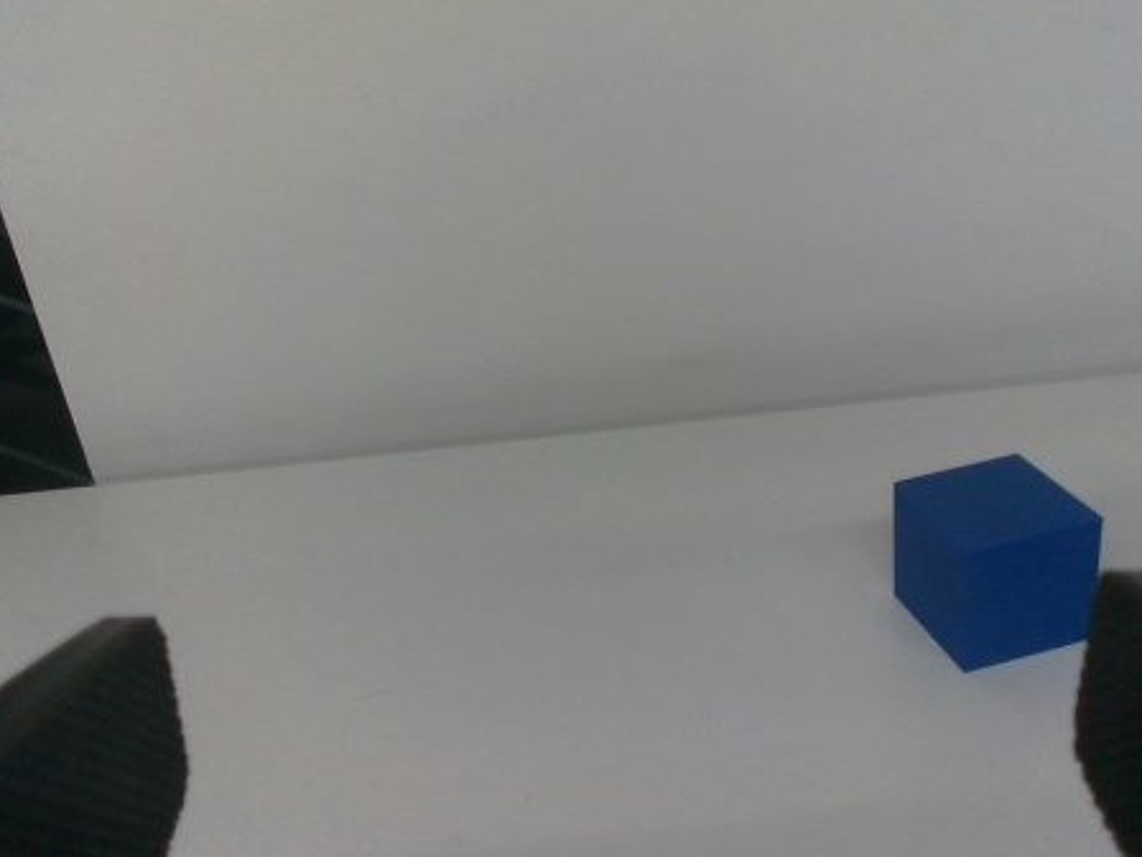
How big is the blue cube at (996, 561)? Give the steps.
True span ≈ 7.6 cm
Opposite edges: (896, 586), (1099, 536)
Span in the image = √((1099 - 896)² + (586 - 536)²) = 209 px
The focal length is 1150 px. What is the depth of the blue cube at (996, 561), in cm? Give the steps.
Depth = focal length · true span / span in the image = 1150 · 7.6 / 209 = 41.8 cm
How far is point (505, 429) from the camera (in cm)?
65.1
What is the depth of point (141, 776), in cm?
11.0
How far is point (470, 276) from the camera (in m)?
0.611
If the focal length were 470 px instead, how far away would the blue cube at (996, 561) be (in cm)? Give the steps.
Depth = focal length · true span / span in the image = 470 · 7.6 / 209 = 17.1 cm
